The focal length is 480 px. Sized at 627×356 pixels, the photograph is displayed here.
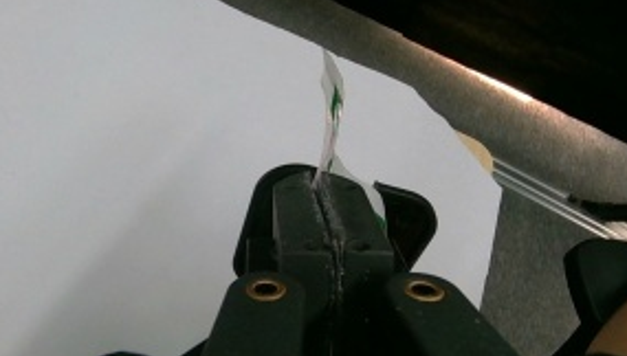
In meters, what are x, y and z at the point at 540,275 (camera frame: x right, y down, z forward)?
(0.547, 0.239, 1.204)

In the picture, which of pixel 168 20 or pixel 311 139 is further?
pixel 168 20

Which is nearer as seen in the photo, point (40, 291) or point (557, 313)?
point (40, 291)

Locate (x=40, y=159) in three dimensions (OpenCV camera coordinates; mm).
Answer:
(-194, -13, 323)

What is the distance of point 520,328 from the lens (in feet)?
3.635

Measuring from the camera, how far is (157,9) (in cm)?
44.1

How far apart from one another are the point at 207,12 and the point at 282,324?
0.445 meters

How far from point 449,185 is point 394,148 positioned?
55mm

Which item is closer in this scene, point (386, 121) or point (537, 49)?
point (386, 121)

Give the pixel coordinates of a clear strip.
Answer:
[331,99]

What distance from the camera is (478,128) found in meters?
1.442

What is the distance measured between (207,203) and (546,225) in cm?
118.7

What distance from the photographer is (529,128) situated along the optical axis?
150.3 centimetres

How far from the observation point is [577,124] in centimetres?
158.4

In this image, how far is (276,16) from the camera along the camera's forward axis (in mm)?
1478

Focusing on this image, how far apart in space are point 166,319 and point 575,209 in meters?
1.330

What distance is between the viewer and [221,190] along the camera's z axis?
1.151ft

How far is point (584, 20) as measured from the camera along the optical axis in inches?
45.55
